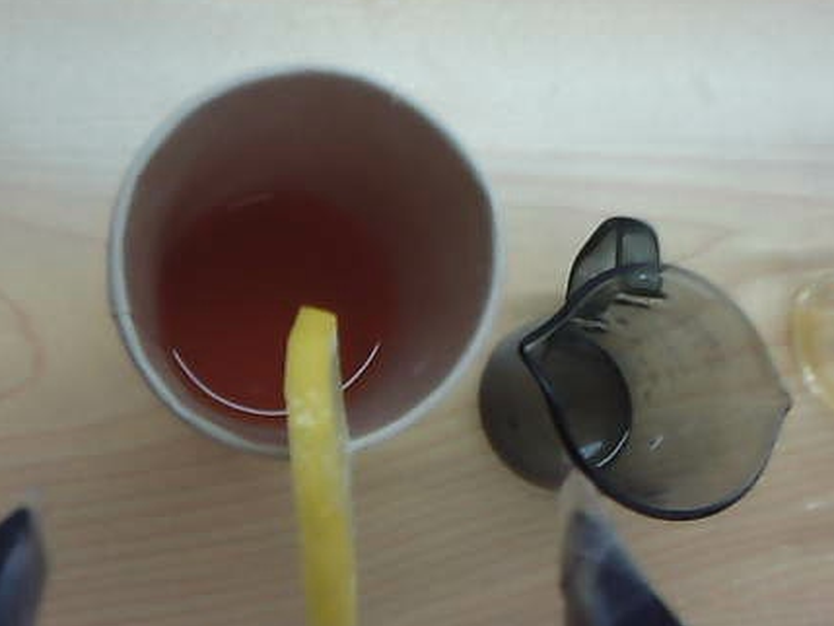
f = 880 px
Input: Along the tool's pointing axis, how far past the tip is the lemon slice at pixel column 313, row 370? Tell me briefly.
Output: Close to 3.8 cm.
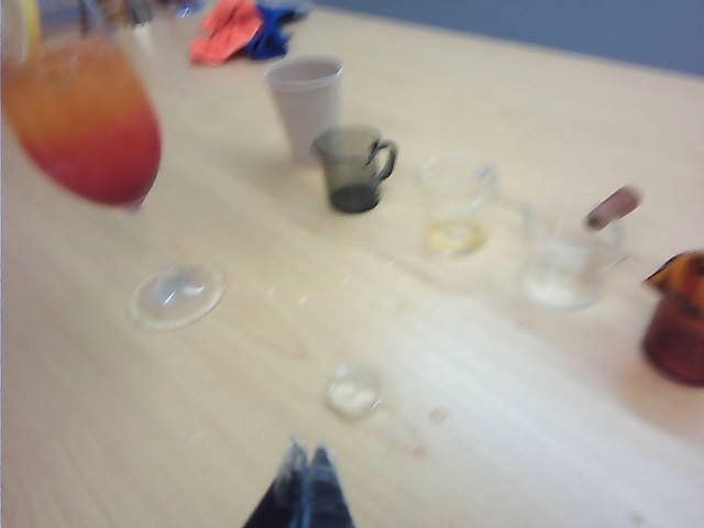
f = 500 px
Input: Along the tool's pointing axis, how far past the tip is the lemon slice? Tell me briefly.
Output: Close to 22.9 cm.
